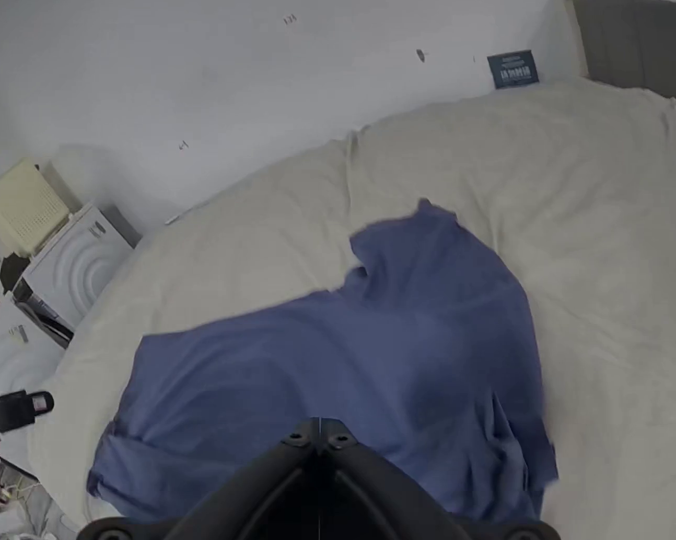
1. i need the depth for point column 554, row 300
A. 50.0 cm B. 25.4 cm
B
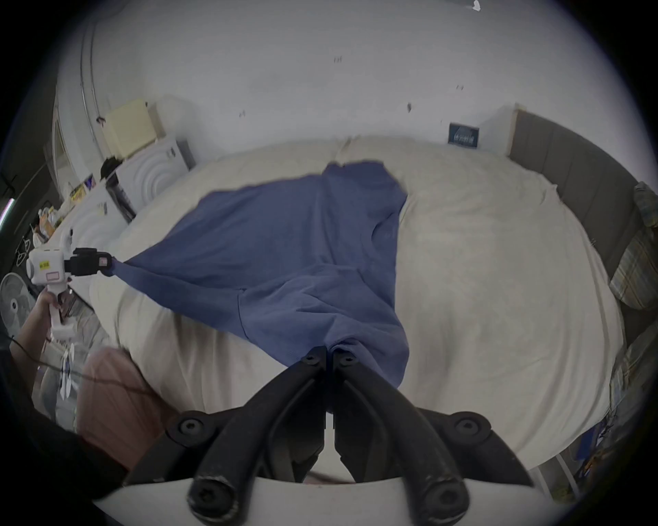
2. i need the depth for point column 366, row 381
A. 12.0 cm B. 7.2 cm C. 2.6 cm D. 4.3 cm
B
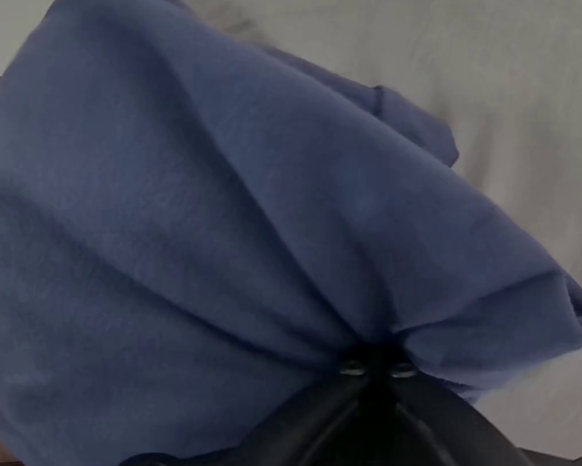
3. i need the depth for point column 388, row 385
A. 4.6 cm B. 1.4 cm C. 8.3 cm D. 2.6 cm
C
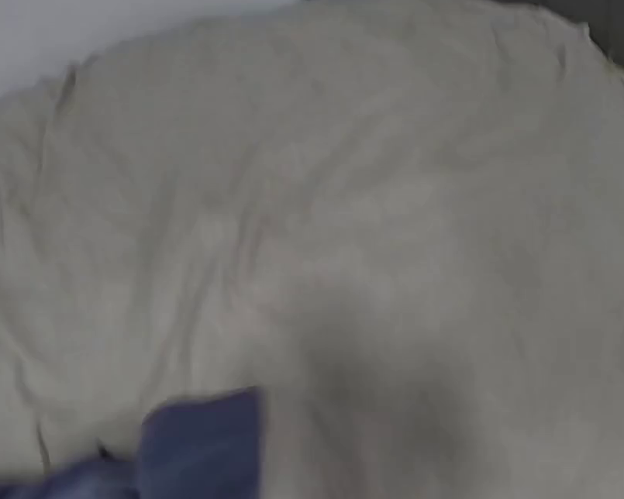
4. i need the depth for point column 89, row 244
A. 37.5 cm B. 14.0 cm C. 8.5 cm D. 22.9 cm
A
